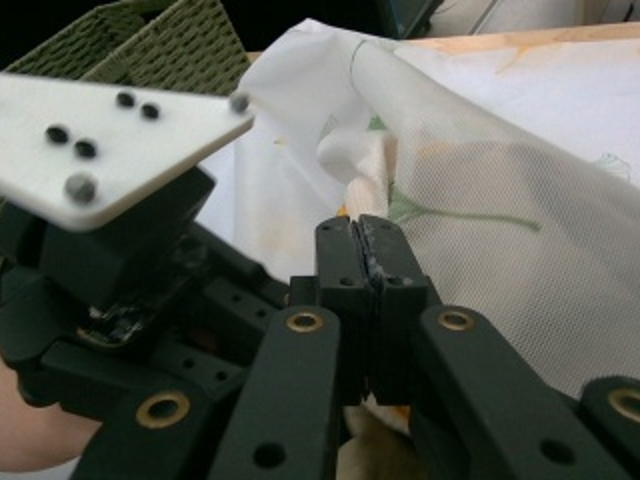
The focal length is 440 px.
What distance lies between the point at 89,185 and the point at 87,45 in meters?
0.655

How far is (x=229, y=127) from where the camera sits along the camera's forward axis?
0.113 meters

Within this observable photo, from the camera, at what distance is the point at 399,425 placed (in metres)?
0.100

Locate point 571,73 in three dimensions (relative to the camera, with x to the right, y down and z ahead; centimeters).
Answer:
(19.7, -13.1, 33.5)

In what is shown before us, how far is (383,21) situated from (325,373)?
172.6 cm

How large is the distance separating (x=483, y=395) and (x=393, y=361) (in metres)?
0.026

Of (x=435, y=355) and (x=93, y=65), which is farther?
(x=93, y=65)

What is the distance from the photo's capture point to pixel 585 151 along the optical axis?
28.1 centimetres

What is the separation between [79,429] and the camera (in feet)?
0.487

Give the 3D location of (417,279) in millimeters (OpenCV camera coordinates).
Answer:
(18, 7, 82)

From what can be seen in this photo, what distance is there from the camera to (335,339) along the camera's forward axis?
0.223ft

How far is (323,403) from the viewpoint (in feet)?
0.180

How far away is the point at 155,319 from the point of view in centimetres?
13.1

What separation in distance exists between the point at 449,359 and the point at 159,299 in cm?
10.0

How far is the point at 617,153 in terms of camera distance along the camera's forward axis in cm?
27.0

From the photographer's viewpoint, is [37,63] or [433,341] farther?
[37,63]

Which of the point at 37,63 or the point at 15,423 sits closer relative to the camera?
the point at 15,423

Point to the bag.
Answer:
(507,231)
